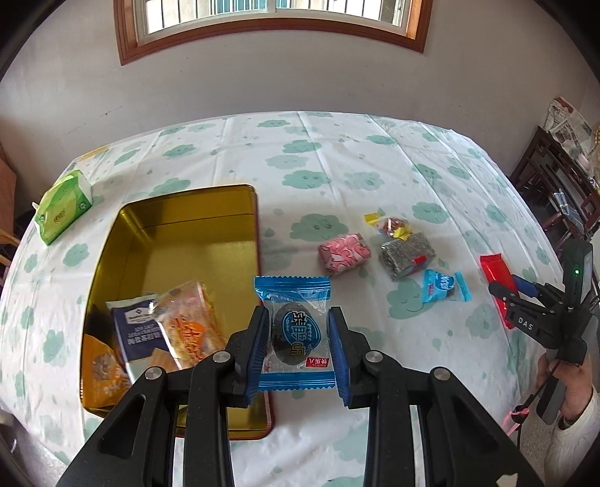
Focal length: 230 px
Which of these two is further from the camera: the point at <297, 407>, the yellow-red candy at <392, 224>?
yellow-red candy at <392, 224>

The pink packet at <345, 253> or the blue-edged snack packet at <294, 330>, farther from camera?
pink packet

Quick one: depth of the blue packet at <444, 286>, in centimetres?
21

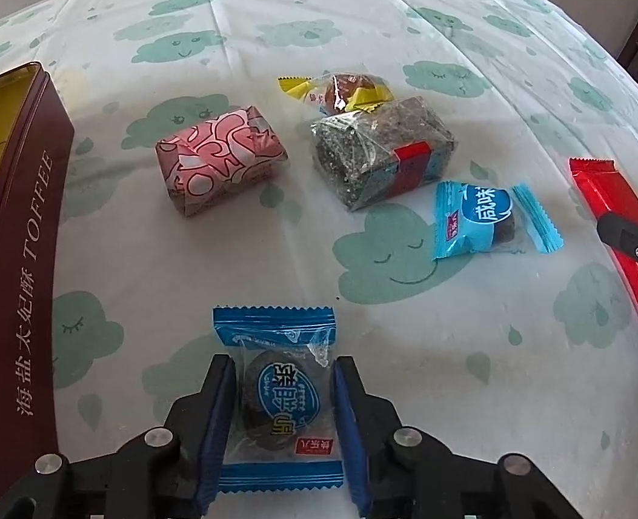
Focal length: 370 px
Which of these two is further from the camera: the light blue sweet at <486, 218>, the yellow sweet at <335, 90>?
yellow sweet

The blue-wrapped dark sweet at <278, 396> or the pink wrapped block at <220, 159>, farther from camera?
pink wrapped block

Quick one: depth of the open maroon toffee tin at <25, 277>, in centimetres?
11

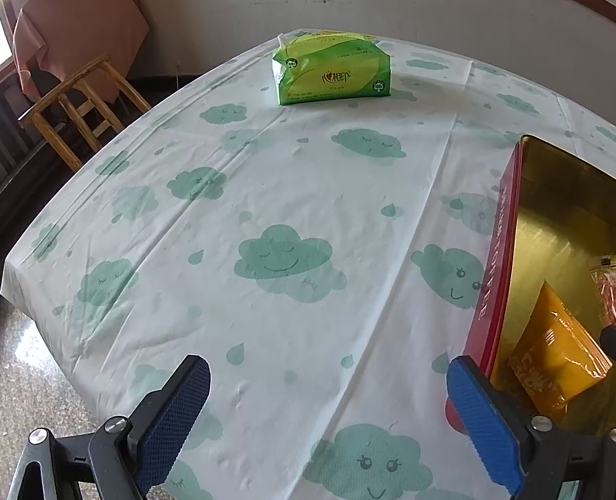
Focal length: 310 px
Which of these two is further from the camera: the point at <297, 449>, the point at <81, 376>?
point at <81, 376>

The orange packet at <554, 354> or the point at <325, 241>, farther from camera?
point at <325, 241>

Quick one: depth of the point at <106, 177>, in centimetres?
31

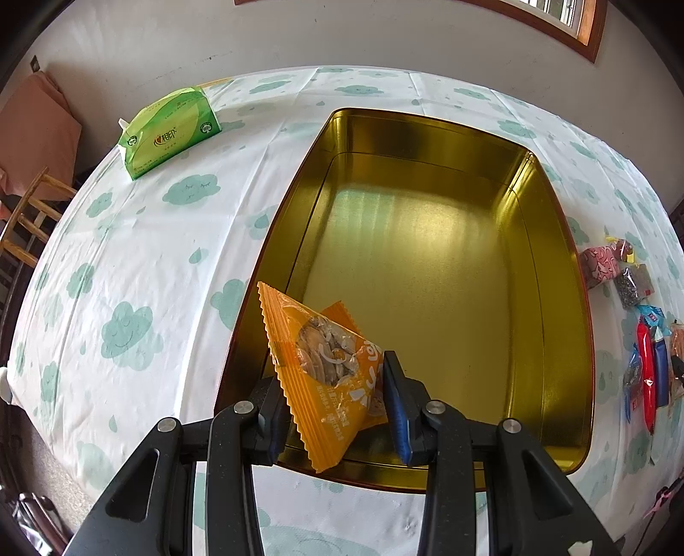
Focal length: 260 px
Which of these two is further from the camera: the glossy gold rectangular tin at <552, 274>, the point at <364, 98>?
point at <364, 98>

The point at <427, 331> or the point at <405, 223>, farther from camera?
point at <405, 223>

Quick one: depth of the point at <474, 107>, in centimetres?
28

